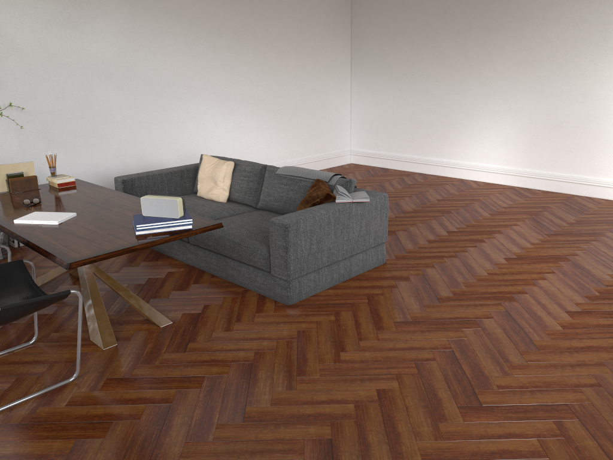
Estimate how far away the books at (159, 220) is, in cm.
340.8
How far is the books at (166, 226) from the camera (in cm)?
340.6
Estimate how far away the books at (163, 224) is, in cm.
341.3
